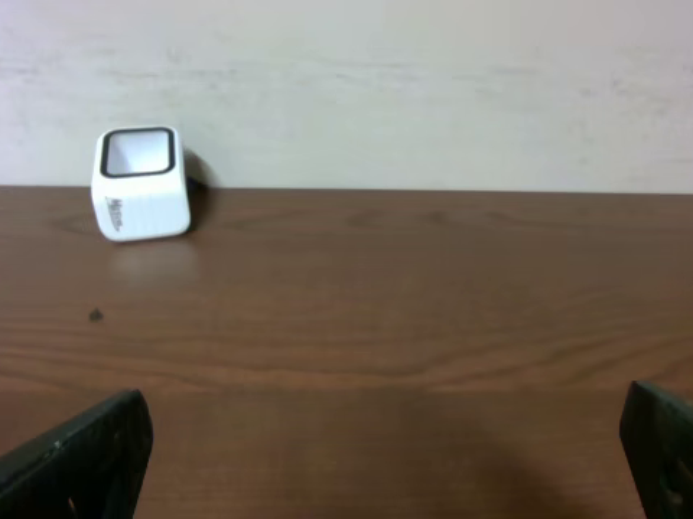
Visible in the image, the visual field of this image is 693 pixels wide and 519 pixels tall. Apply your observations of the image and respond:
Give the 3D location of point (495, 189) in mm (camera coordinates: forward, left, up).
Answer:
(594, -194, 90)

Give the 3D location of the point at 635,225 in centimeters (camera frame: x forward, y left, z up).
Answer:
(52.9, -34.3, 4.0)

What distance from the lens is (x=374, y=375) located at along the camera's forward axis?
33.7 centimetres

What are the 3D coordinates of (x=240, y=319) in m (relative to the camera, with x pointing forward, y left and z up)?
(0.393, 0.087, -0.049)

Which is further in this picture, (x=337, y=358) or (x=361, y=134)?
(x=361, y=134)

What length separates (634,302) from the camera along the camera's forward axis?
1.331 ft

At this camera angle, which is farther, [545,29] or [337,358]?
[545,29]

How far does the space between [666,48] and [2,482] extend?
0.646m

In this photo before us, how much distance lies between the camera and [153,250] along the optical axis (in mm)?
488

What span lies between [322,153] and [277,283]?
0.693 ft

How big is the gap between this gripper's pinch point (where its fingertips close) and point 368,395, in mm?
234

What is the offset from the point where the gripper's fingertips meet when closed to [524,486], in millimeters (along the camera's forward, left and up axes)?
(167, -96, -96)

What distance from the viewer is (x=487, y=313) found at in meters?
0.395

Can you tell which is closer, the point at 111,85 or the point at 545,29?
the point at 545,29

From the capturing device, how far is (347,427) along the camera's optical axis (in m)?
0.299

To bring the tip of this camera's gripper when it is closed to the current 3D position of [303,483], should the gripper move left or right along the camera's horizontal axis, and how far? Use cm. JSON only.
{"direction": "left", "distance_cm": 3.0}

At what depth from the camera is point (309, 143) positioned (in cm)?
57.3

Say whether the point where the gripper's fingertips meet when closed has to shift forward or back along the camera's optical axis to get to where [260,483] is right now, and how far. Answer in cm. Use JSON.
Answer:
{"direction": "forward", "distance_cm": 17.3}

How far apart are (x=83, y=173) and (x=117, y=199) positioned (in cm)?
19.0

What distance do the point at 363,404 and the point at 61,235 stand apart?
0.391 metres

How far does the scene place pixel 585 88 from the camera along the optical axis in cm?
52.1

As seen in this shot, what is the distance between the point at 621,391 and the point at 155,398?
323mm

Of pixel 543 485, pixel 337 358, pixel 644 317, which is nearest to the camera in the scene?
pixel 543 485

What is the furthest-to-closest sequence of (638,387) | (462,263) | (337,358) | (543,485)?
1. (462,263)
2. (337,358)
3. (543,485)
4. (638,387)

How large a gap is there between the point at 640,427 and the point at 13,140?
707 millimetres

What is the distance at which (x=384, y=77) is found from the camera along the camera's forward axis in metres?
0.528

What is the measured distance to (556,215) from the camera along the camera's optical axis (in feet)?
1.809
